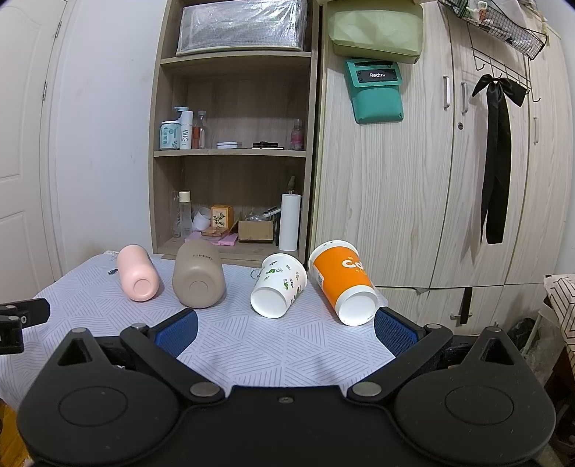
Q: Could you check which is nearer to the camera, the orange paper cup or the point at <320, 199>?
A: the orange paper cup
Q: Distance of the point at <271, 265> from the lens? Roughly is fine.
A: 15 inches
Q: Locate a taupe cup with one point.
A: <198, 278>
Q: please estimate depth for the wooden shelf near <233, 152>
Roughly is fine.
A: 29 inches
